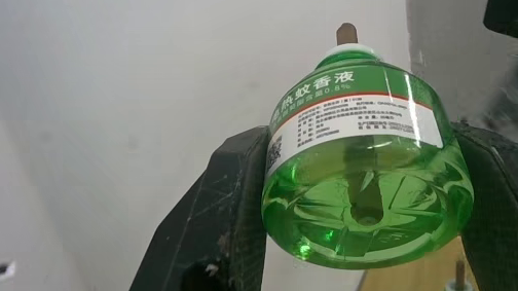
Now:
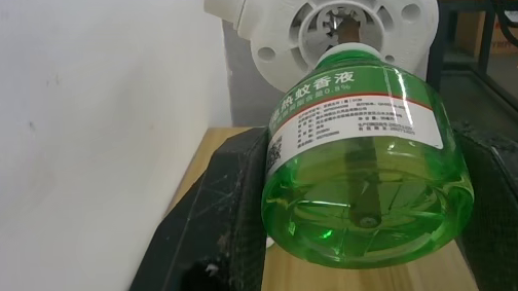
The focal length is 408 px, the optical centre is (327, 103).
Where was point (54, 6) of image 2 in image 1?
[271, 83]
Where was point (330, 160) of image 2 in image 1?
moved
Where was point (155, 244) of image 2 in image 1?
on the gripper
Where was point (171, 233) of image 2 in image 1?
on the gripper
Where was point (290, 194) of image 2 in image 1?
on the gripper
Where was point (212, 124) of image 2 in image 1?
hidden
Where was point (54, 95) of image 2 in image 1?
hidden
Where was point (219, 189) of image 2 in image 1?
on the gripper
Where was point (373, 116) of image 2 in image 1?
moved
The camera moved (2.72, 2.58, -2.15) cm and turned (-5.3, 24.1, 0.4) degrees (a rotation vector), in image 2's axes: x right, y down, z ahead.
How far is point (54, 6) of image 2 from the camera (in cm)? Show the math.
Match in image 1: (271, 83)
Lens distortion: small
Corrected for the turn = (271, 83) rotated by (5.3, -24.1, -0.4) degrees = (71, 39)
Parallax in y = 39 - 6 = 33 px
Pixels from centre = 39 - 103 = -64 px
Depth = (focal length × move down - pixels from centre × move ahead) / parallax = (408 × 2.58 - (-64) × (-2.15)) / 33 = (1052.64 - 137.6) / 33 = 915.04 / 33 = 27.7 cm
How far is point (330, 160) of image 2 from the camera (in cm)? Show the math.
Match in image 1: it moved, so can't triangulate
Estimated depth ≈ 6.9 cm
